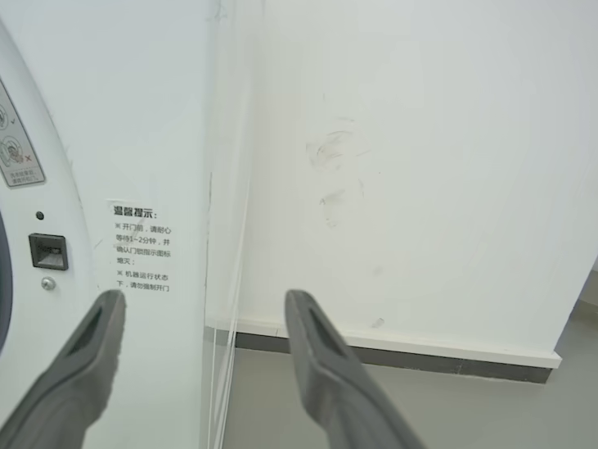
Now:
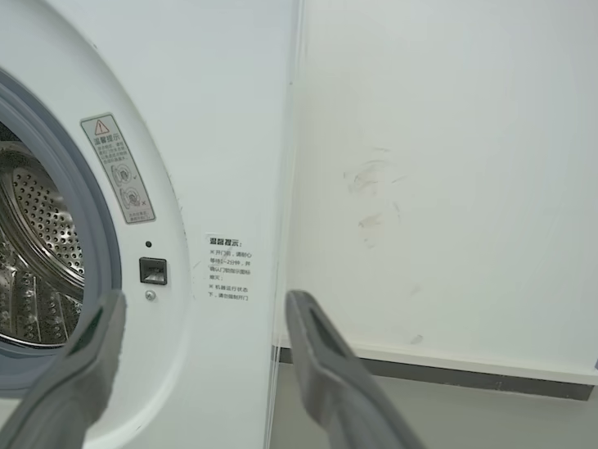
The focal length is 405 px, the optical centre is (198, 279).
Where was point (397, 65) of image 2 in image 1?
[365, 25]
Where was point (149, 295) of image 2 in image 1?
[46, 283]
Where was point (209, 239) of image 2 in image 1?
[113, 208]
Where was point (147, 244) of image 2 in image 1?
[38, 216]
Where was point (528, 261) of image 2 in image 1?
[494, 242]
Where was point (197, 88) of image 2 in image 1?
out of view
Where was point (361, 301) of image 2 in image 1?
[323, 283]
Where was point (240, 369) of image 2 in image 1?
[164, 377]
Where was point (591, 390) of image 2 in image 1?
[549, 373]
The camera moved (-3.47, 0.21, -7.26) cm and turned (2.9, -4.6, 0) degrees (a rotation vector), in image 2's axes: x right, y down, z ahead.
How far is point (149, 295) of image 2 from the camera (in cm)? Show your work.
Match in image 1: (46, 283)
Lens distortion: small
Without the rotation = (46, 283) rotated by (-2.9, 4.6, 0) degrees = (82, 303)
Disparity in x = 82 − 149 = -67 px
Pixels from centre = 82 − 198 = -116 px
Depth = (focal length × move right − pixels from centre × move ahead) / disparity = (405 × (-3.47) − (-116) × (-7.26)) / (-67) = (-1405.35 − 842.16) / (-67) = -2247.51 / (-67) = 33.5 cm
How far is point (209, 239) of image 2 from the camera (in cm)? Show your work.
Match in image 1: (113, 208)
Lens distortion: small
Without the rotation = (113, 208) rotated by (-2.9, 4.6, 0) degrees = (147, 230)
Disparity in x = 147 − 209 = -62 px
Pixels from centre = 147 − 198 = -51 px
Depth = (focal length × move right − pixels from centre × move ahead) / disparity = (405 × (-3.47) − (-51) × (-7.26)) / (-62) = (-1405.35 − 370.26) / (-62) = -1775.61 / (-62) = 28.6 cm
